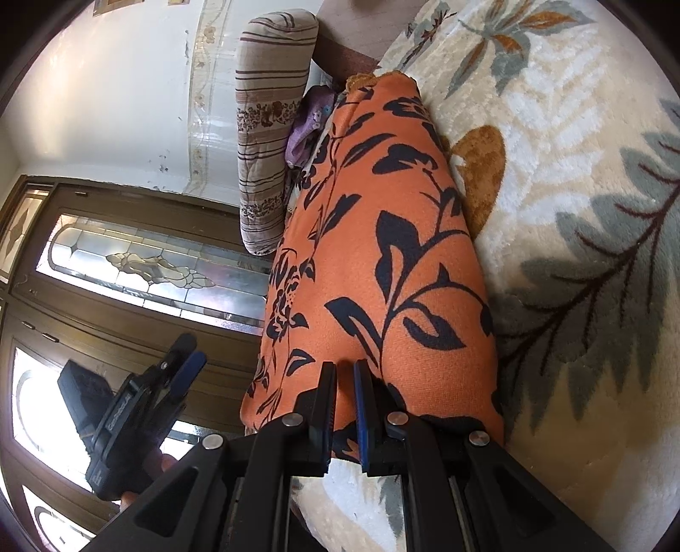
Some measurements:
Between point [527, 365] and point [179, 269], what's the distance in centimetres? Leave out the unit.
122.2
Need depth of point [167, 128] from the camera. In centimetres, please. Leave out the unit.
75.9
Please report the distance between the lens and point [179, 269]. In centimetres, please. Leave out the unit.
98.4
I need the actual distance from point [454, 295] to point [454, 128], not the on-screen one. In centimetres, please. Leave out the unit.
12.5
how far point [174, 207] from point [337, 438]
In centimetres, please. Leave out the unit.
136.1
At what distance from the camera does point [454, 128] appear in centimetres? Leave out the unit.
13.3
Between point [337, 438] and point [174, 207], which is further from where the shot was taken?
point [174, 207]
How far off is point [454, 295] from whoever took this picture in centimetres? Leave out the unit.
8.6
